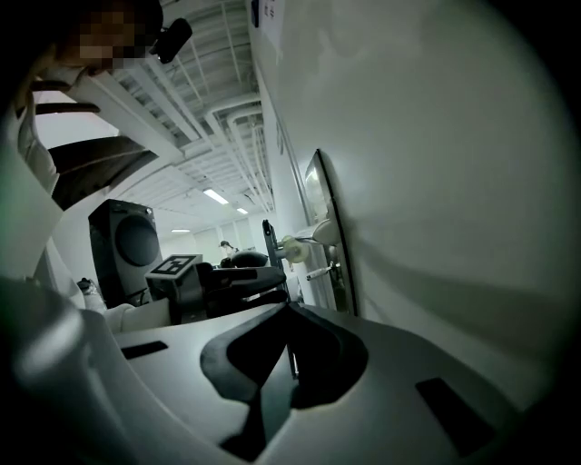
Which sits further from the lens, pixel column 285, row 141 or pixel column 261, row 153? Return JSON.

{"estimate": "pixel column 261, row 153"}

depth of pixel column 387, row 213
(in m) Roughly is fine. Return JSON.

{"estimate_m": 0.1}

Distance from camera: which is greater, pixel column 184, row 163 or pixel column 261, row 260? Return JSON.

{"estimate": "pixel column 261, row 260"}

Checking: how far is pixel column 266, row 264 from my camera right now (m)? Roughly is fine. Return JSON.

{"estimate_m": 2.3}

